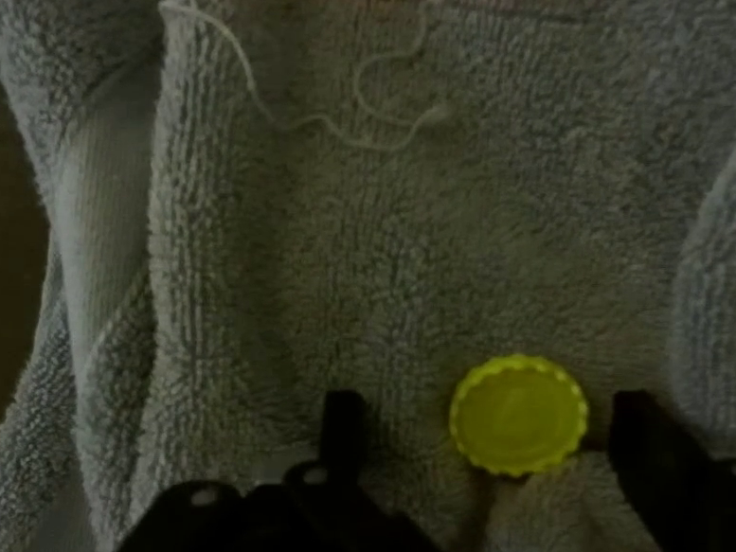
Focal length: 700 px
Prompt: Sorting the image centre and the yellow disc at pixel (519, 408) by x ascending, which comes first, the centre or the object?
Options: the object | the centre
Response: the centre

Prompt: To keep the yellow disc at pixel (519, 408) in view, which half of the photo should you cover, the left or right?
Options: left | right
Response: left

